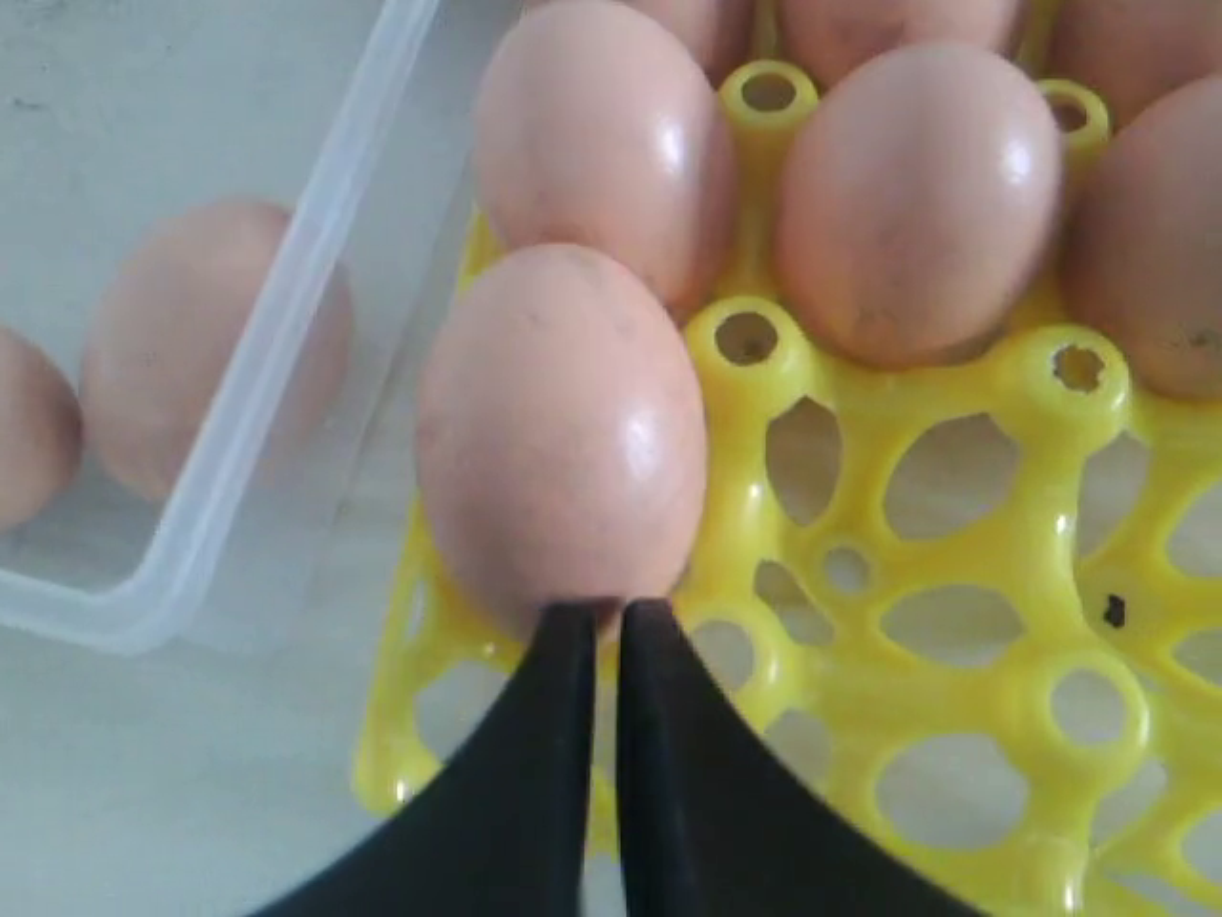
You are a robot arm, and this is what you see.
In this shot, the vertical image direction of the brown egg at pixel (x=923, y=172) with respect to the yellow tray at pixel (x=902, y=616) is up.
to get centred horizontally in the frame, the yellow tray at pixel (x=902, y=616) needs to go left.
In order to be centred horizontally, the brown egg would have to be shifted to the left.
